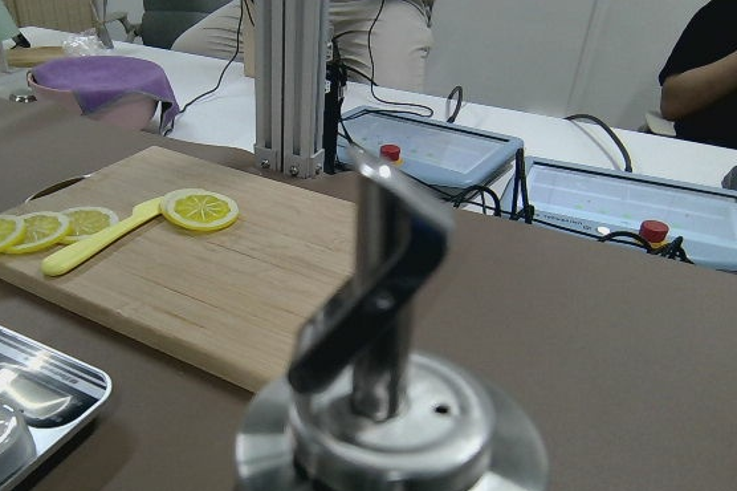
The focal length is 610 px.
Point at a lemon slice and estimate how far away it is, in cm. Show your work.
Pixel: (196, 210)
Opposite edges: (162, 205), (238, 214)
Span in the image = sqrt((238 - 162)**2 + (214 - 205)**2) = 77 px
Real span ~ 6.3 cm
Depth = focal length * real span / span in the image = 610 * 6.3 / 77 = 49.9 cm
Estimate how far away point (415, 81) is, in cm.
138.5
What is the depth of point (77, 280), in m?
0.43
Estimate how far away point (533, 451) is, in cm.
17.7
